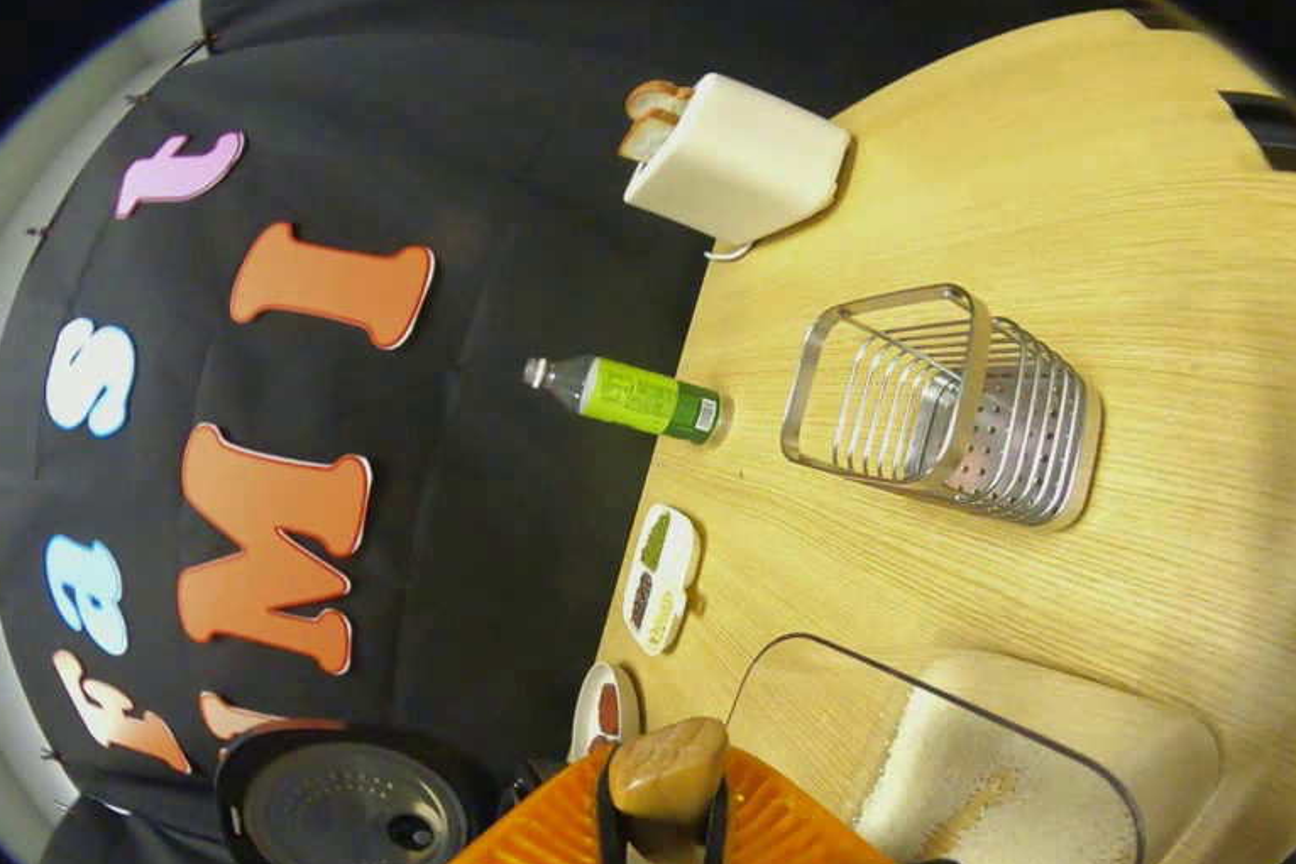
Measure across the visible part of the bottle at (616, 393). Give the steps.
Actual size ≈ 19.3 cm
Edge pixels: (523, 369), (718, 420)
Apparent size = √((718 - 523)² + (420 - 369)²) = 202 px
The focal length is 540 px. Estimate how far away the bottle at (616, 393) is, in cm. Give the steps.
Distance from the camera = focal length · actual size / apparent size = 540 · 19.3 / 202 = 51.6 cm
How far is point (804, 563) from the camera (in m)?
0.378
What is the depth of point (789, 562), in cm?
39.6
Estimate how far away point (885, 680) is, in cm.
26.1
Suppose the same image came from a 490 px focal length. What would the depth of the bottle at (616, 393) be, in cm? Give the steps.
Distance from the camera = focal length · actual size / apparent size = 490 · 19.3 / 202 = 46.8 cm
